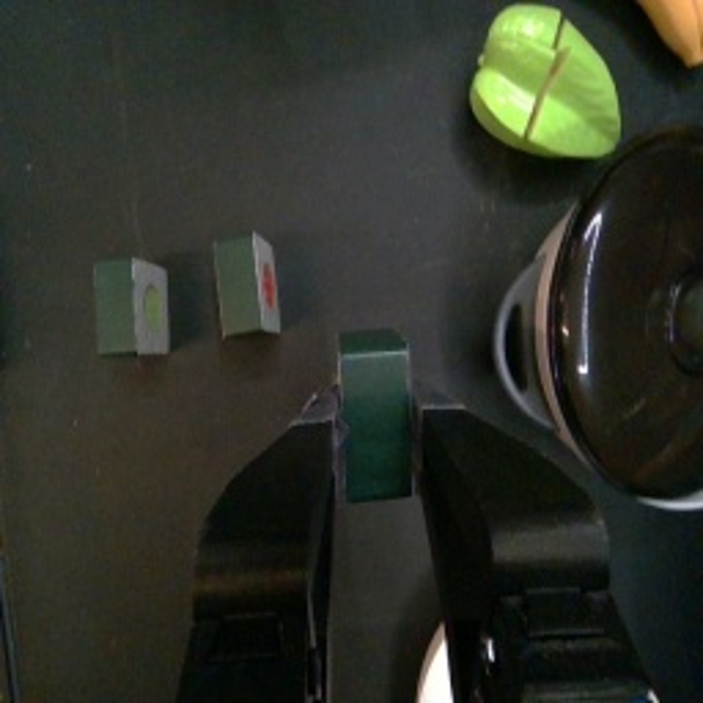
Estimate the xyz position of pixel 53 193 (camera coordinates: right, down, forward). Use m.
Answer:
(-0.190, -0.074, 0.270)

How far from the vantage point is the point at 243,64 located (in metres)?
0.267

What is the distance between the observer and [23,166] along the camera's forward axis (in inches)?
10.71

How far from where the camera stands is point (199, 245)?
26.5cm

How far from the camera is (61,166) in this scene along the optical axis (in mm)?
271

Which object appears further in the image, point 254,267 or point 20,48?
point 20,48

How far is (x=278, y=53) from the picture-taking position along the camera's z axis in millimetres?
266

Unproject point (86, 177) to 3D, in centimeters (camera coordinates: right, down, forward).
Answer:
(-16.9, -8.2, 27.0)

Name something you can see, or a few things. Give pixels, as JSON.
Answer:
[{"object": "pan", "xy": [643, 308]}]

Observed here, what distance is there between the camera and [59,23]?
10.83 inches

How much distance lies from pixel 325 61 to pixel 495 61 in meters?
0.102

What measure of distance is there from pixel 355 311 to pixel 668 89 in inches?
8.13

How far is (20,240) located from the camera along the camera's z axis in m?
0.270

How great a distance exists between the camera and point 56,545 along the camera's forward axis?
0.858 ft

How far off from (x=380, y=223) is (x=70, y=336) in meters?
0.199

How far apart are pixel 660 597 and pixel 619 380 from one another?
15.2 centimetres

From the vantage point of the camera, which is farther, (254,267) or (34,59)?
(34,59)
